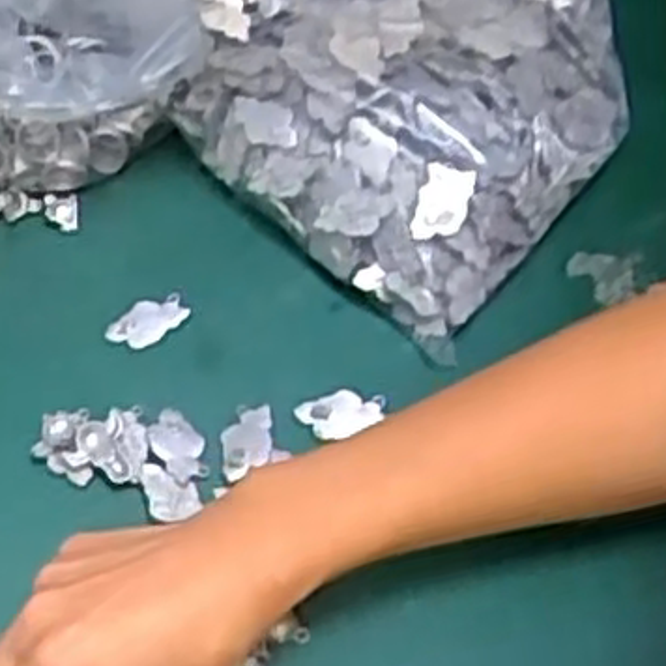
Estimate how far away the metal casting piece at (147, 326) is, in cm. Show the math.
Edges: (112, 344), (178, 295)
True size ≈ 3.9 cm
Size in the image = √((178 - 112)² + (344 - 295)²) = 82 px
Focal length ≈ 1210 px
Distance = focal length × true size / size in the image = 1210 × 3.9 / 82 = 57.5 cm
